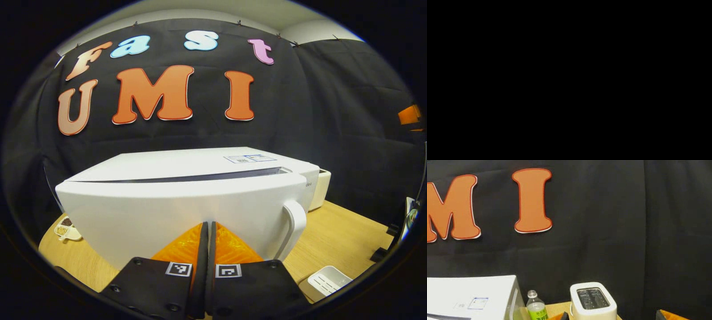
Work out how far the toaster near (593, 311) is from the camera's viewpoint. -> 462 millimeters.
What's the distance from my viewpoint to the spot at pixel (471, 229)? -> 730 millimeters.
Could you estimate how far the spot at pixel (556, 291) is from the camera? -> 873 millimeters.
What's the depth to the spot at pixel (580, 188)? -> 816 millimeters.
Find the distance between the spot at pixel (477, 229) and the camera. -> 736 millimeters.
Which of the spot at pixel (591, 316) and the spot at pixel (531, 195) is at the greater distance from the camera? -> The spot at pixel (531, 195).
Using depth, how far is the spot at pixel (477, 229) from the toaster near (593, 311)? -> 624 millimeters.
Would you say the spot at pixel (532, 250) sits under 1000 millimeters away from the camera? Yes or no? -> Yes.
